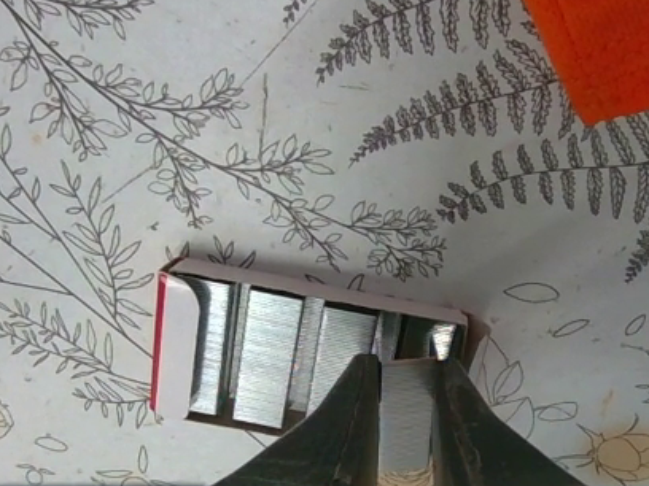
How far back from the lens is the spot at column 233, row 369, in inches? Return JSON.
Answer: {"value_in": 6.5}
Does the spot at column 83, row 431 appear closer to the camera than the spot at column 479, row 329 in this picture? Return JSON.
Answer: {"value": false}
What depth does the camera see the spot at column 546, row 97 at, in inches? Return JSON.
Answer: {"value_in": 5.4}
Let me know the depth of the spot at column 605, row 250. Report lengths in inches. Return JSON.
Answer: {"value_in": 5.8}
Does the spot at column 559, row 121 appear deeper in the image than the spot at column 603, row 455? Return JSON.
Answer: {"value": false}
